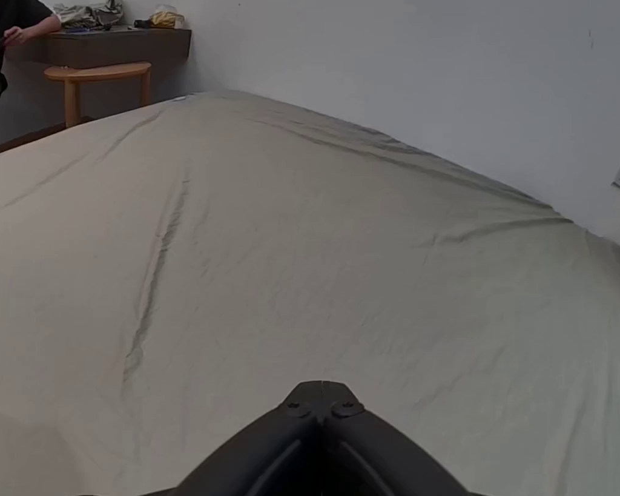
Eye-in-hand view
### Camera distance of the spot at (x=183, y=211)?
59.3 centimeters.

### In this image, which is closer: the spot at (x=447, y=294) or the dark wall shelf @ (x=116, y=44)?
the spot at (x=447, y=294)

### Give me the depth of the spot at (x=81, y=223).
Looks like 50.3 centimeters.

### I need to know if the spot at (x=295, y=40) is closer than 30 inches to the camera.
No

